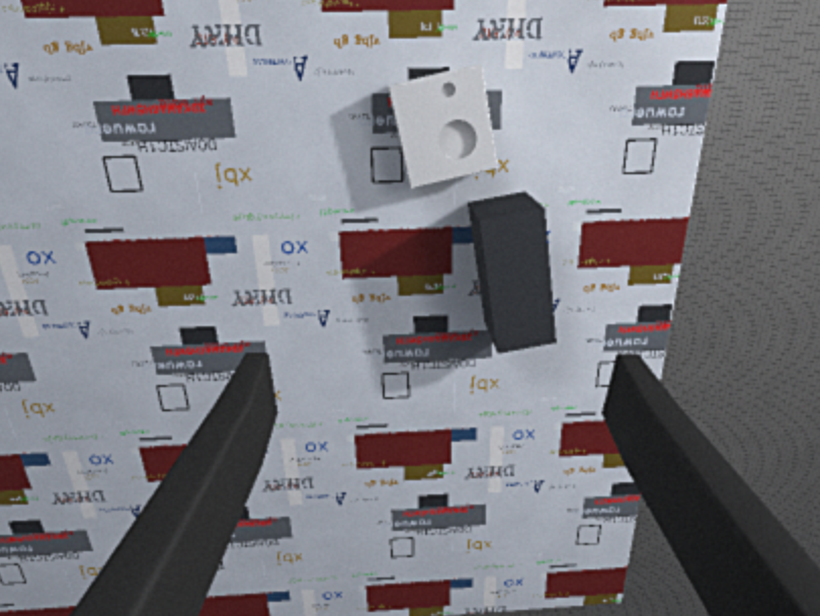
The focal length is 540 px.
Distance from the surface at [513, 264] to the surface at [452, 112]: 105 mm
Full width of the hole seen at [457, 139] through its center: 25 mm
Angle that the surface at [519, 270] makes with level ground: 0 deg
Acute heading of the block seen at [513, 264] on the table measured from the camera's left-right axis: 80 deg
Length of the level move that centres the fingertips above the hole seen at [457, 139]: 43 mm
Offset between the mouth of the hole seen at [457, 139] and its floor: 5 mm
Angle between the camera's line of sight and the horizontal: 65 deg
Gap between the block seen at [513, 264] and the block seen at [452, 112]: 24 mm
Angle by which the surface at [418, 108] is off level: 0 deg
